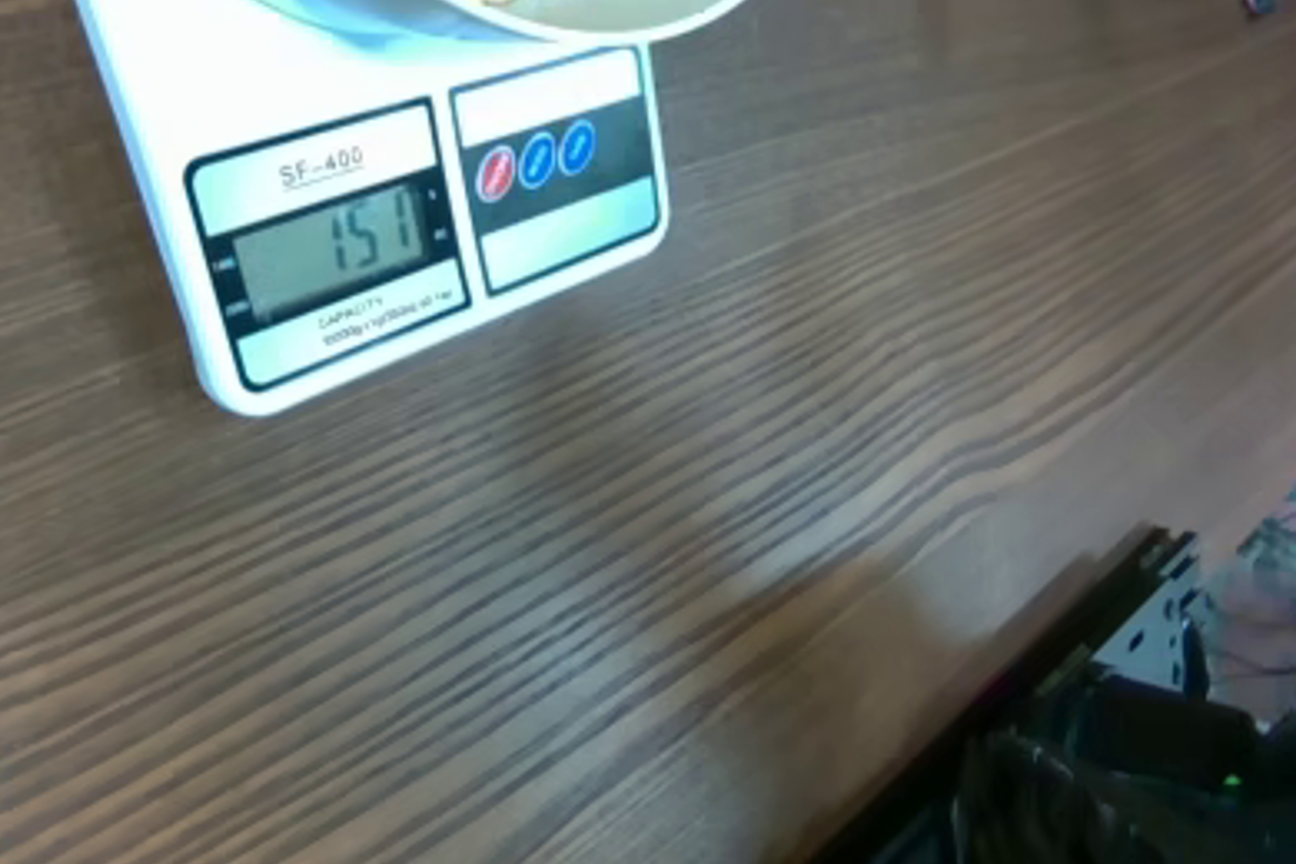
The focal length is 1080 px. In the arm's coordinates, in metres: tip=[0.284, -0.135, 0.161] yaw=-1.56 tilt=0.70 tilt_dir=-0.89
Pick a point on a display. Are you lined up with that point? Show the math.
Display: pixel (310, 254)
Where the gripper would land, going straight down: (53, 515)
Offset right in the image ≈ 0.055 m
Offset up in the image ≈ 0.060 m
Image right, in the arm's axes = (cos(yaw), sin(yaw)) = (cos(-1.56), sin(-1.56)) = (0.011, -1.000)
Image up, in the arm's axes = (-sin(yaw), cos(yaw)) = (1.000, 0.011)
Move = offset right × image right + offset up × image up = 0.055 × (0.011, -1.000) + 0.060 × (1.000, 0.011) = (0.061, -0.054) m
Goal = tip + move = (0.284, -0.135) + (0.061, -0.054) = (0.345, -0.189) m
Distance to move = √(0.061² + (-0.054)²) = 0.081 m
Lined up (within 0.02 m)? 0.081 ≥ 0.02, so no
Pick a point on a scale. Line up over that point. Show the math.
Scale: pixel (400, 181)
Where the gripper would land, going straight down: (53, 515)
Offset right in the image ≈ 0.078 m
Offset up in the image ≈ 0.079 m
Image right, in the arm's axes = (cos(yaw), sin(yaw)) = (cos(-1.56), sin(-1.56)) = (0.011, -1.000)
Image up, in the arm's axes = (-sin(yaw), cos(yaw)) = (1.000, 0.011)
Move = offset right × image right + offset up × image up = 0.078 × (0.011, -1.000) + 0.079 × (1.000, 0.011) = (0.080, -0.077) m
Goal = tip + move = (0.284, -0.135) + (0.080, -0.077) = (0.364, -0.212) m
Distance to move = √(0.080² + (-0.077)²) = 0.111 m
Lined up to begin with (within 0.02 m)? 0.111 ≥ 0.02, so no
